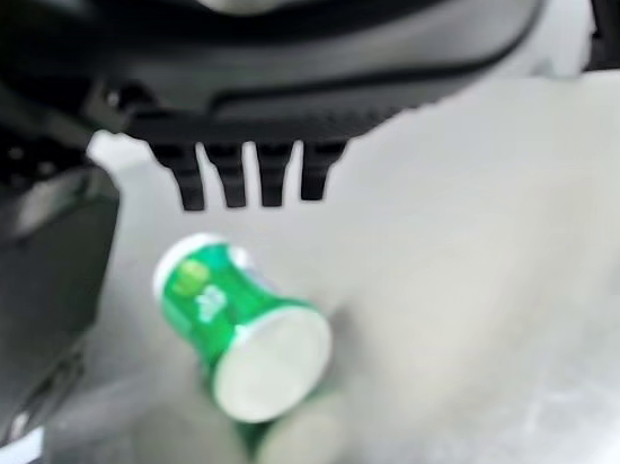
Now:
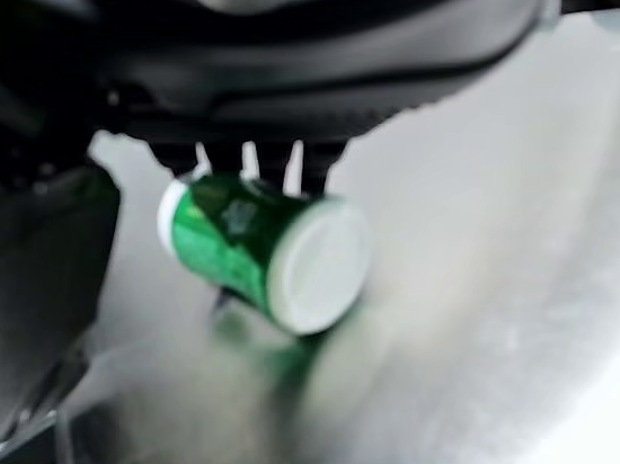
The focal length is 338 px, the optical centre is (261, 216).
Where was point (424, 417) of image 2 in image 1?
out of view
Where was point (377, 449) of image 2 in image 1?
out of view
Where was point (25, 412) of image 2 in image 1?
on the gripper
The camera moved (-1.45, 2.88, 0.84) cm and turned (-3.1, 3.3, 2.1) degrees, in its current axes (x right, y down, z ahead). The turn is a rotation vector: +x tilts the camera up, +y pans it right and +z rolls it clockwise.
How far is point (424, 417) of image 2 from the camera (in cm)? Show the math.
In image 1: out of view, so can't triangulate
Depth ≈ 9.2 cm
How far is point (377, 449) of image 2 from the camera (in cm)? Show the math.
In image 1: out of view, so can't triangulate
Depth ≈ 9.0 cm
